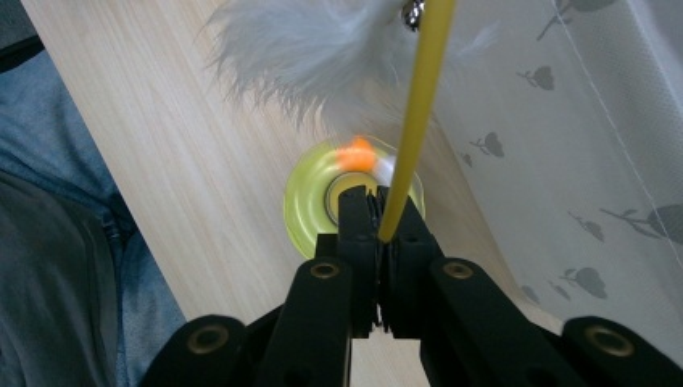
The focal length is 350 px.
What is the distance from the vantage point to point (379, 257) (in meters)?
0.088

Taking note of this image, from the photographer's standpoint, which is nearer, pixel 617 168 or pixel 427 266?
pixel 427 266

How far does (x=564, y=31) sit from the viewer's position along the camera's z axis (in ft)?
0.462

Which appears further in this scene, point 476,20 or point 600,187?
point 476,20

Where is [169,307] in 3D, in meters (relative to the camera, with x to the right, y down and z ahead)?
(-0.170, 0.114, 0.347)

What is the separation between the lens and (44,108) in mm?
323

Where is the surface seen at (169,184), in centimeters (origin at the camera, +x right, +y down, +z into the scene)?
(-15.2, -0.8, 31.0)

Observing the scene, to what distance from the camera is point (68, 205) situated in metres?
0.323

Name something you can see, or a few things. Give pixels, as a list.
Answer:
- white feather tuft (314, 55)
- round yellow-green translucent disc toy (311, 207)
- thin yellow plastic rod (411, 121)

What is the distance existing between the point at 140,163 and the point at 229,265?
12.0cm

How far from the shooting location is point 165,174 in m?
0.310

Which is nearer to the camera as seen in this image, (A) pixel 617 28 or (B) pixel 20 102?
(A) pixel 617 28

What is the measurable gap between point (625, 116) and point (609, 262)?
0.083 m

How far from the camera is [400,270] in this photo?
8.2 centimetres

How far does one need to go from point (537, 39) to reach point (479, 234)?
0.194 meters

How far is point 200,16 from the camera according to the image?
12.17 inches

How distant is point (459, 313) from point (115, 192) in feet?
1.308

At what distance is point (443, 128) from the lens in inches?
11.94
